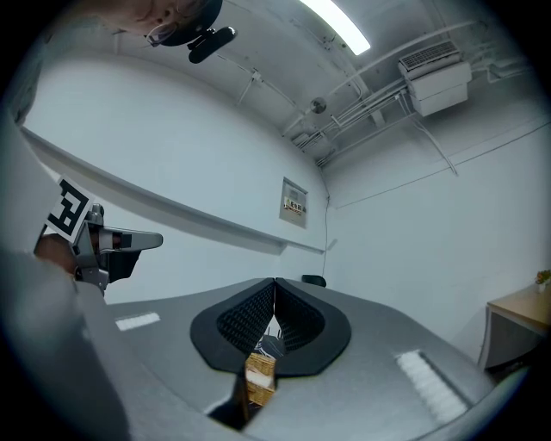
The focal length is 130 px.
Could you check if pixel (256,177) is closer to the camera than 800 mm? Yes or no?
no
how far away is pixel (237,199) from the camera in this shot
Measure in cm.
I'd say 104.2 cm.
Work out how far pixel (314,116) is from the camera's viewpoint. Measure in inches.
61.5 in.
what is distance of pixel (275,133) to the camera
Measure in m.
The camera is 1.640 m from pixel (275,133).
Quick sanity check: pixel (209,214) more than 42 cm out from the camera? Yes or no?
yes
